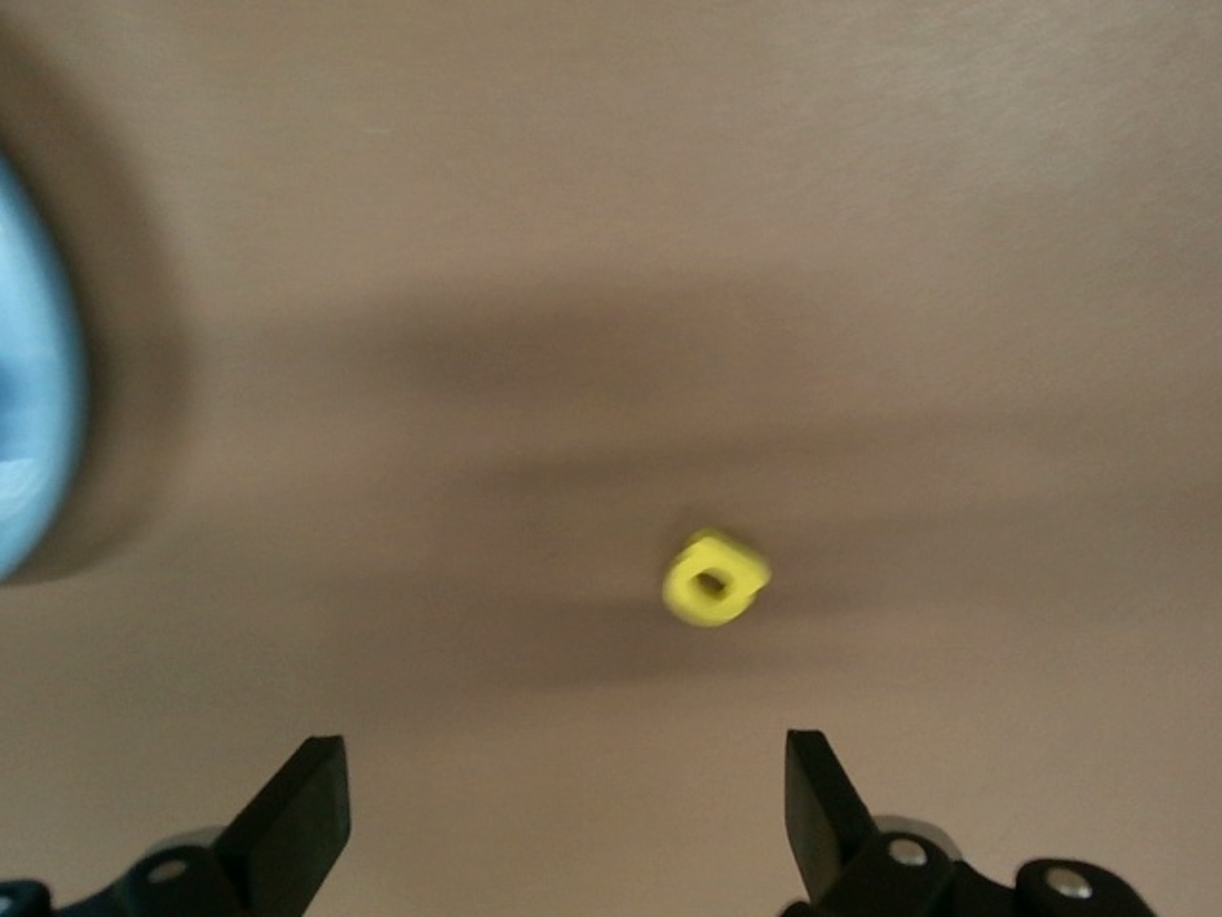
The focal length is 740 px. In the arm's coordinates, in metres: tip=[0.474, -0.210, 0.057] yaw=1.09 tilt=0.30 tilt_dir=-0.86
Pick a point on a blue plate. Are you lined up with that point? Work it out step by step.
Blue plate: pixel (44, 409)
Spot straight below the gripper: (608, 587)
Gap right in the image ≈ -0.158 m
Gap up in the image ≈ 0.061 m
Image right, in the arm's axes = (cos(yaw), sin(yaw)) = (cos(1.09), sin(1.09)) = (0.462, 0.887)
Image up, in the arm's axes = (-sin(yaw), cos(yaw)) = (-0.887, 0.462)
Move = gap right * image right + gap up * image up = -0.158 * (0.462, 0.887) + 0.061 * (-0.887, 0.462) = (-0.127, -0.112) m
Target = tip + move = (0.474, -0.210) + (-0.127, -0.112) = (0.347, -0.322) m
Length of the move = sqrt((-0.127)^2 + (-0.112)^2) = 0.169 m
Lined up (within 0.02 m)? 0.169 >= 0.02, so no
